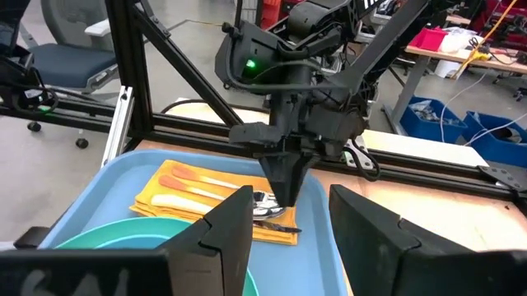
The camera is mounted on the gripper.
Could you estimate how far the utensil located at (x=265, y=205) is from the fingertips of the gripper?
I'd put it at 29.8 cm.
